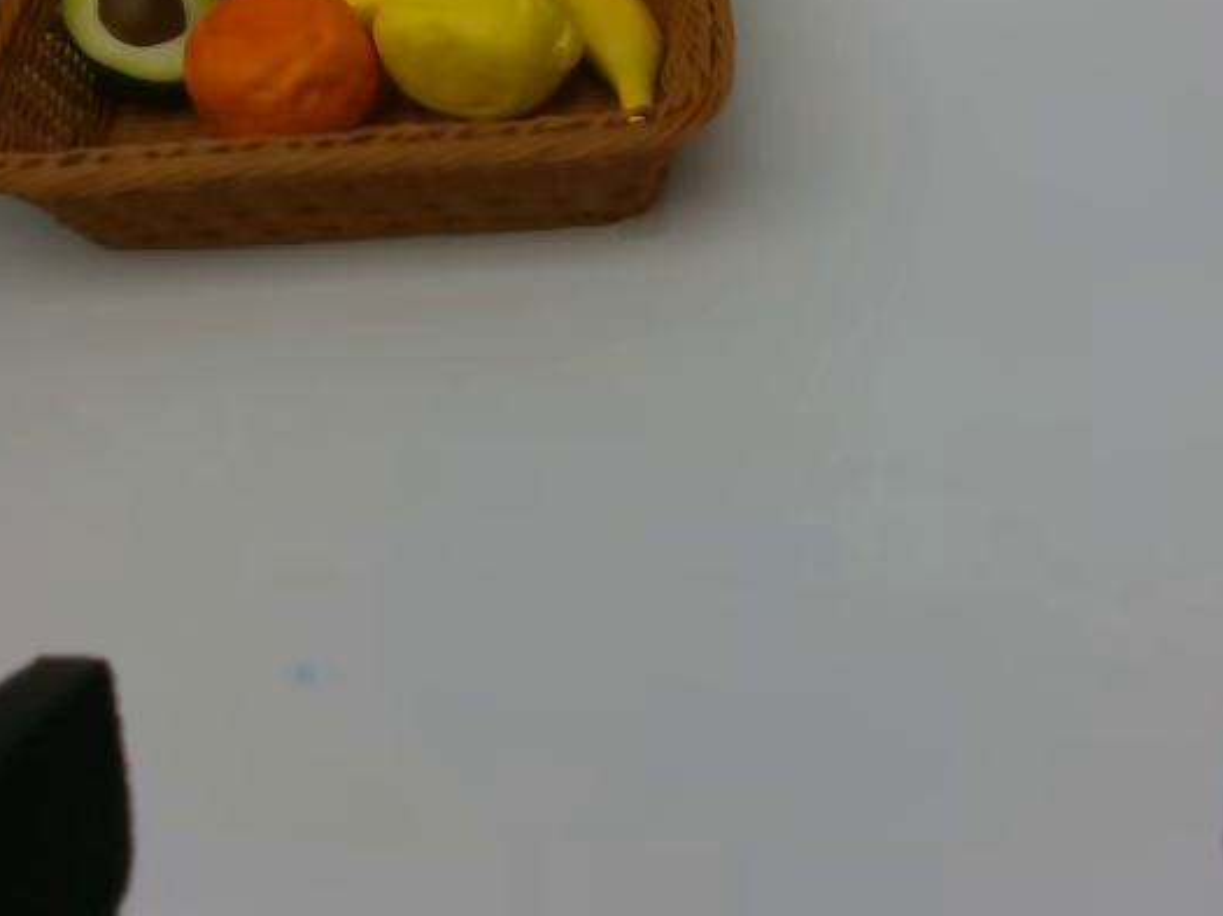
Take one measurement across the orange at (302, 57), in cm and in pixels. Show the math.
Actual span ≈ 7.3 cm
Endpoints: (184, 62), (375, 55)
Span in pixels = √((375 − 184)² + (62 − 55)²) = 191 px
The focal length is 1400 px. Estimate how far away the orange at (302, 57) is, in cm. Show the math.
Distance from the camera = focal length × actual span / span in pixels = 1400 × 7.3 / 191 = 53.5 cm
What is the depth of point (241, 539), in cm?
46.7
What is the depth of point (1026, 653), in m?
0.41
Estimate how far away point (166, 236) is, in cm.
55.4
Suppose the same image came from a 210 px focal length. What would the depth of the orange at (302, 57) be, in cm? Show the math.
Distance from the camera = focal length × actual span / span in pixels = 210 × 7.3 / 191 = 8.0 cm
